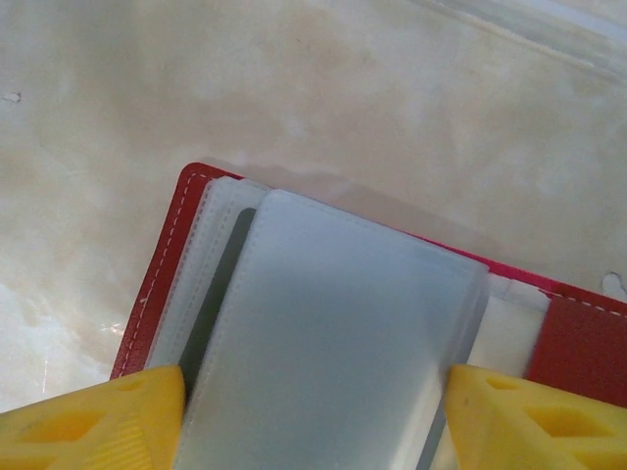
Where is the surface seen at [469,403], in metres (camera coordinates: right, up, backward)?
(0.033, -0.035, -0.081)

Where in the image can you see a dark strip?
[220,284]

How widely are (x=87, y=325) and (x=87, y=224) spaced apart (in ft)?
0.097

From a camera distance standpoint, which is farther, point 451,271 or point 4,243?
point 4,243

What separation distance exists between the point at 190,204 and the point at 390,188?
0.183ft

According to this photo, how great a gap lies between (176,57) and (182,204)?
0.043m

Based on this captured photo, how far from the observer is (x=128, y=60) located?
11.1cm

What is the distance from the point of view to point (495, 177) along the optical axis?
0.103 metres

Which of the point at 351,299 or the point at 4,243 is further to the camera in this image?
the point at 4,243

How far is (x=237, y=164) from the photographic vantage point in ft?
0.356

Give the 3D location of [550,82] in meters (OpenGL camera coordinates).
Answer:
(0.063, 0.042, -0.102)

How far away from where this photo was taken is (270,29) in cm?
10.8

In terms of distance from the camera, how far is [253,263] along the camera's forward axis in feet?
0.309

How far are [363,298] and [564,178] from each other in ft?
0.208

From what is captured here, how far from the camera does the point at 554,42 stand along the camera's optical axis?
0.334ft

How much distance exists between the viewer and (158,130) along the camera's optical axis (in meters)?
0.111

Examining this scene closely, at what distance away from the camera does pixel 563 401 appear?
0.234ft
